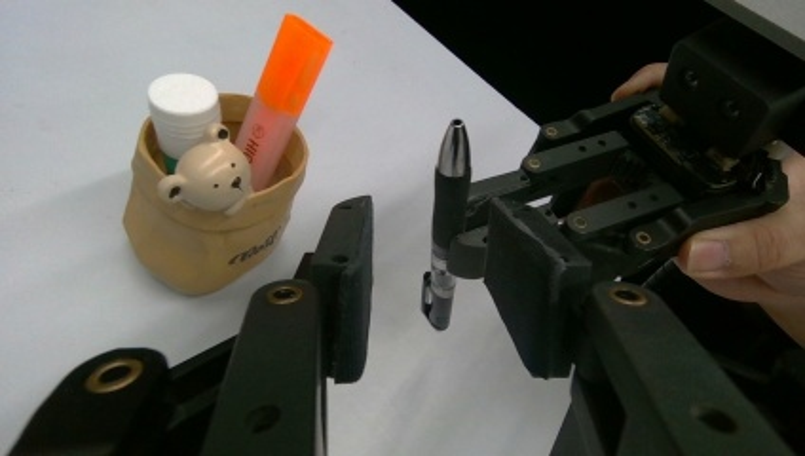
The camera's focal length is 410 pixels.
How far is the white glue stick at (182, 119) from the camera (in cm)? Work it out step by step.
Physical size ≈ 2.5 cm
Edges: (155, 128), (219, 109)
Size in the image = √((219 - 155)² + (128 - 109)²) = 67 px
Depth = focal length · physical size / size in the image = 410 · 2.5 / 67 = 15.3 cm
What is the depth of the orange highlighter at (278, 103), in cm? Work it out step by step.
Physical size ≈ 2.2 cm
Edges: (255, 93), (298, 113)
Size in the image = √((298 - 255)² + (113 - 93)²) = 47 px
Depth = focal length · physical size / size in the image = 410 · 2.2 / 47 = 19.2 cm
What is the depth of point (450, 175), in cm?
13.6
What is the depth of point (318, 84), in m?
0.372
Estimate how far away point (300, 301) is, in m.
0.073
